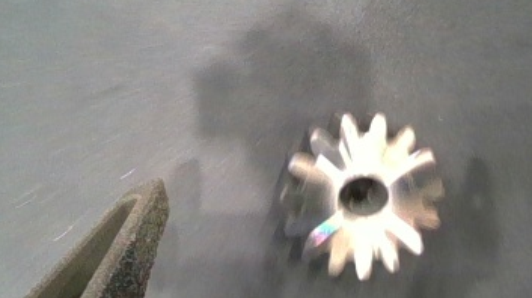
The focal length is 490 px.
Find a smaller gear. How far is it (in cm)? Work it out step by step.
Location: (362, 191)
Edge pixels: (315, 255), (414, 134)
Size in the image = sqrt((414 - 315)^2 + (255 - 134)^2) = 156 px
Real size: about 4.8 cm
Depth = focal length * real size / size in the image = 490 * 4.8 / 156 = 15.1 cm
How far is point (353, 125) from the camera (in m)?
0.145
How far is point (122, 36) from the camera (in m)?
0.161
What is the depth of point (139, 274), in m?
0.106
